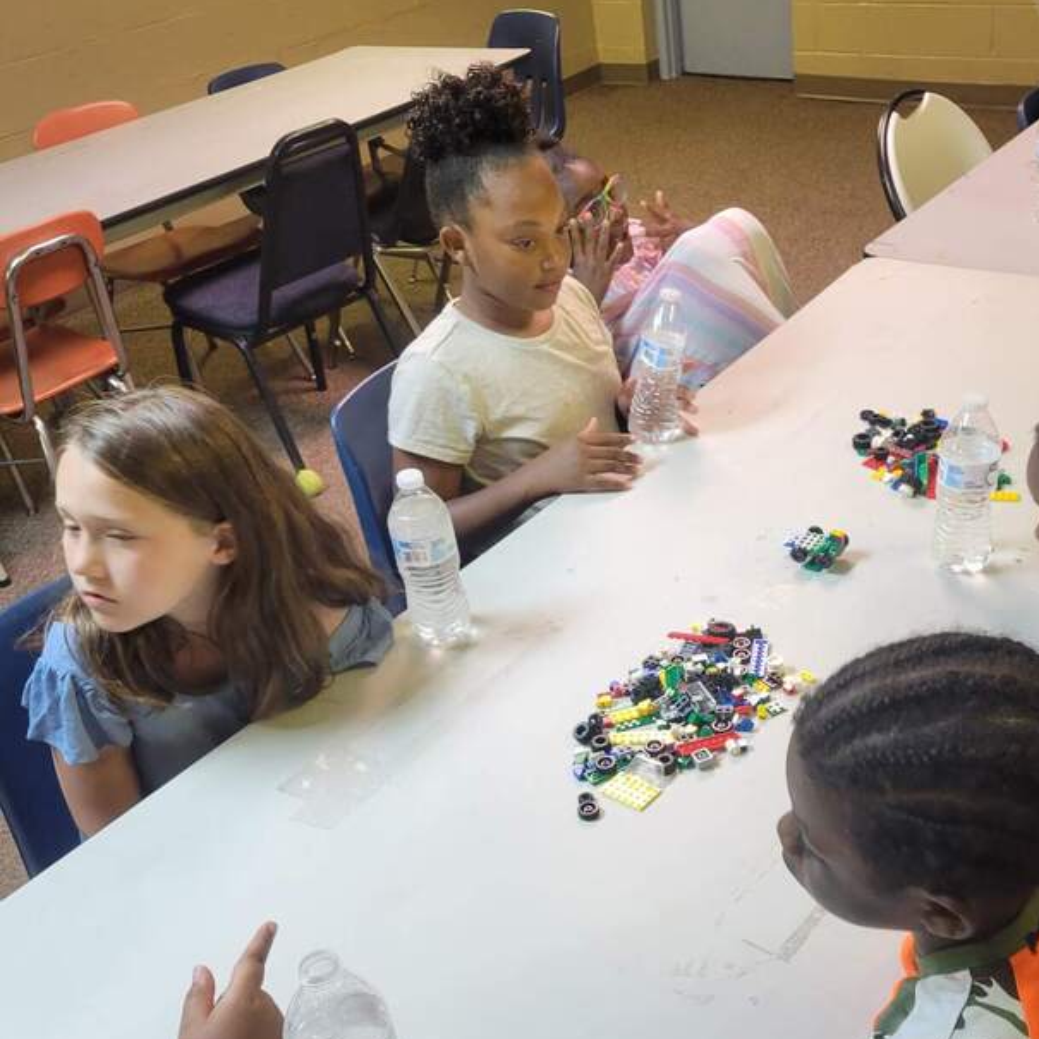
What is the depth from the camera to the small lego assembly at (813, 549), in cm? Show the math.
Edges: (785, 547), (849, 547)
Real size across the view ≈ 8.2 cm
Size in the image = 849 − 785 = 64 px
Focal length ≈ 1220 px
Distance from the camera = focal length × real size / size in the image = 1220 × 8.2 / 64 = 156.3 cm
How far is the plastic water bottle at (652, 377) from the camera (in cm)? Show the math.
Edges: (662, 290), (662, 445)
Real size across the view ≈ 24.5 cm
Size in the image = 445 − 290 = 155 px
Distance from the camera = focal length × real size / size in the image = 1220 × 24.5 / 155 = 192.8 cm
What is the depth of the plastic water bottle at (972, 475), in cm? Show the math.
Edges: (977, 397), (959, 574)
Real size across the view ≈ 22.9 cm
Size in the image = √((977 − 959)² + (574 − 397)²) = 178 px
Distance from the camera = focal length × real size / size in the image = 1220 × 22.9 / 178 = 157.0 cm
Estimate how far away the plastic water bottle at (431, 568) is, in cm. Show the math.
Edges: (407, 467), (448, 647)
Real size across the view ≈ 22.6 cm
Size in the image = √((448 − 407)² + (647 − 467)²) = 185 px
Distance from the camera = focal length × real size / size in the image = 1220 × 22.6 / 185 = 149.0 cm
